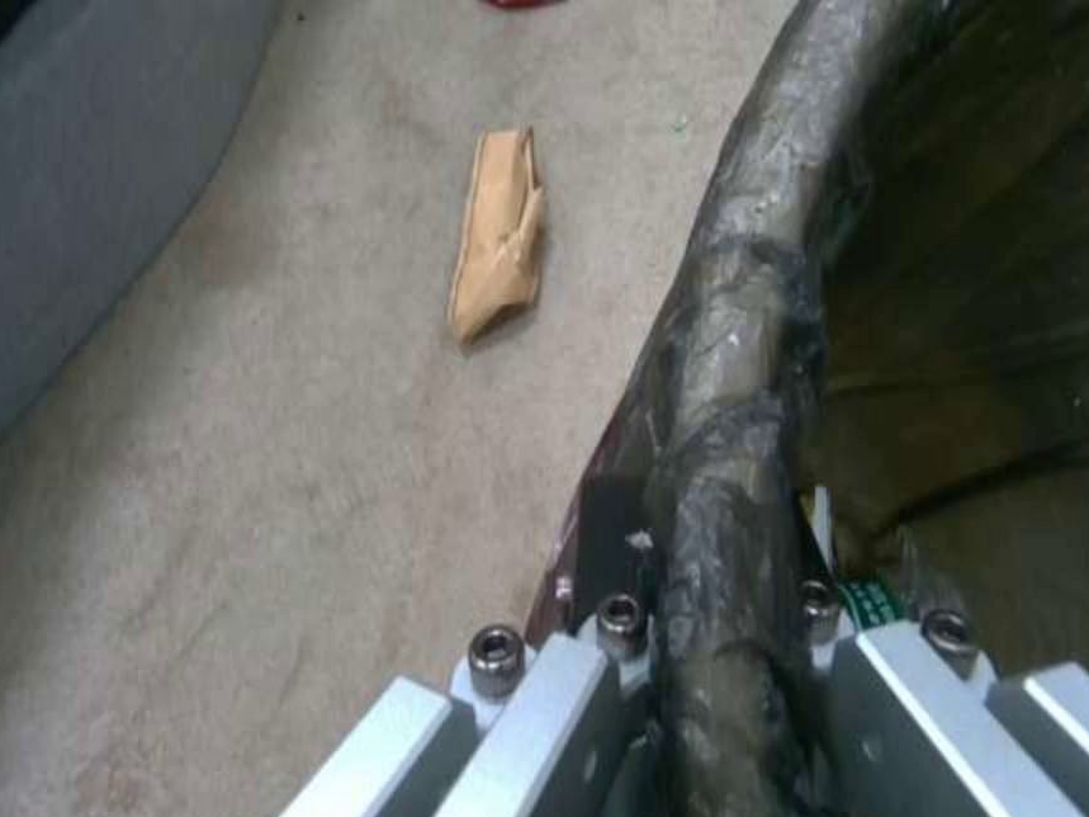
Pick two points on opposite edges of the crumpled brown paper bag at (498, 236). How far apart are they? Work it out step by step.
True size ≈ 7.6 cm
Edge pixels: (463, 230), (540, 244)
Size in pixels = √((540 - 463)² + (244 - 230)²) = 78 px
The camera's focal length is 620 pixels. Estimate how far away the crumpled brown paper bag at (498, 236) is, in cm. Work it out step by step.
Distance from the camera = focal length · true size / size in pixels = 620 · 7.6 / 78 = 60.4 cm
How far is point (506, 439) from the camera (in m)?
0.540
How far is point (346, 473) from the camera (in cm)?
52.6
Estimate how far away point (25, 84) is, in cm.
47.1
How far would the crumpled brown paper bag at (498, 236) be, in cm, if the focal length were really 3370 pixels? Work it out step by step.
Distance from the camera = focal length · true size / size in pixels = 3370 · 7.6 / 78 = 328.4 cm
